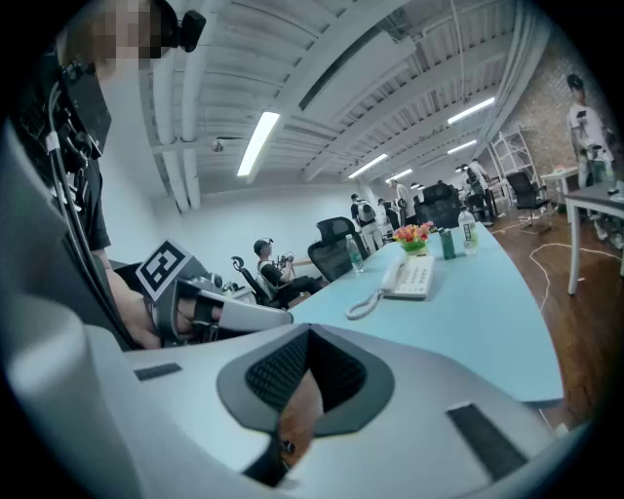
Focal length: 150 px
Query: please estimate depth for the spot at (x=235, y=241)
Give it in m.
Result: about 2.62m
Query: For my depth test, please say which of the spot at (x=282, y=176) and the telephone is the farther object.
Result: the spot at (x=282, y=176)
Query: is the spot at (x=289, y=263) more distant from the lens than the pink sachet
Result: not in view
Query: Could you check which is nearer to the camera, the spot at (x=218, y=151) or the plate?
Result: not in frame
